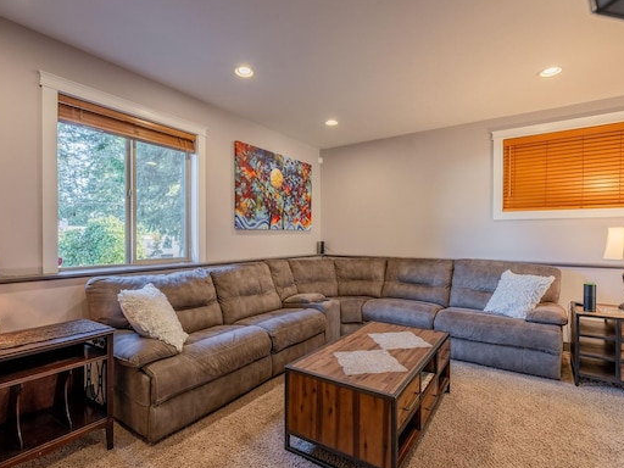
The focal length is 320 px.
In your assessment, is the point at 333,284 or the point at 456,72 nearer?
the point at 456,72

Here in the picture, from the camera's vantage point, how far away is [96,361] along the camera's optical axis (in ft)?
5.99

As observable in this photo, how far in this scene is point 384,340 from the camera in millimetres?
2276

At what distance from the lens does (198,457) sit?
175cm

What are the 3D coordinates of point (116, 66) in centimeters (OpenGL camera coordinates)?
(-155, 133, -265)

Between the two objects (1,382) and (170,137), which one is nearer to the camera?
(1,382)

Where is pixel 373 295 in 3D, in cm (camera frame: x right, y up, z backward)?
(80, -80, -411)

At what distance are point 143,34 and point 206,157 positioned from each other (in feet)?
4.23

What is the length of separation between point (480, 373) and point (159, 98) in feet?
12.4

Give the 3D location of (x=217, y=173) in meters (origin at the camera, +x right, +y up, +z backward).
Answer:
(-1.01, 0.64, -3.50)

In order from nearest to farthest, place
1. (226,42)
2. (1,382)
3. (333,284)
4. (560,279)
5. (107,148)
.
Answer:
(1,382), (226,42), (107,148), (560,279), (333,284)

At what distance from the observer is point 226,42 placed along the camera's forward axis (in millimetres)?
2275

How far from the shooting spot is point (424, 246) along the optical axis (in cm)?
423

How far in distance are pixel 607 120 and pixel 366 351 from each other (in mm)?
3351

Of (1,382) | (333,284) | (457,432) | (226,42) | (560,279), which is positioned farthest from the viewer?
(333,284)

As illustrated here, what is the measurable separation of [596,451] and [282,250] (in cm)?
345

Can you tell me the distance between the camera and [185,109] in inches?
125

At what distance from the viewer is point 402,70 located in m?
2.63

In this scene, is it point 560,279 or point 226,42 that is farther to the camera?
point 560,279

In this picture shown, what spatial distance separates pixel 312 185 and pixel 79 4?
336 centimetres

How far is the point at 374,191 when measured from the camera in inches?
183

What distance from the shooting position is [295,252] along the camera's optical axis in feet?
15.2

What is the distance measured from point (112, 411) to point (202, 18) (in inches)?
94.7
